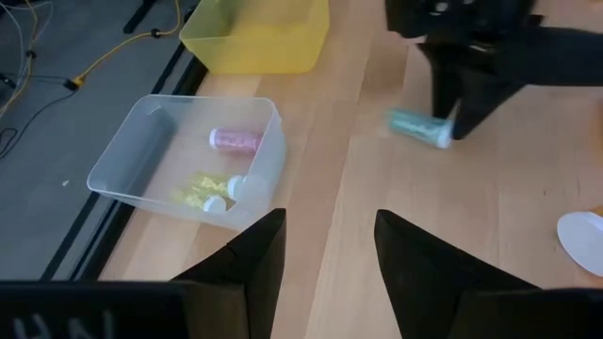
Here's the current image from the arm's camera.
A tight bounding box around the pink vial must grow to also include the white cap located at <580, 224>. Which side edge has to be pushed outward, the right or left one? Right.
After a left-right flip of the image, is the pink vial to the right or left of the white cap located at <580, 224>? Right.
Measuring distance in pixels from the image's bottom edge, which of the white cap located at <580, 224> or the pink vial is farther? The pink vial.
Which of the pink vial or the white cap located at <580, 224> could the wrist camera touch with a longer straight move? The pink vial.
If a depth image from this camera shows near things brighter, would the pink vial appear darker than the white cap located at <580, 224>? Yes.
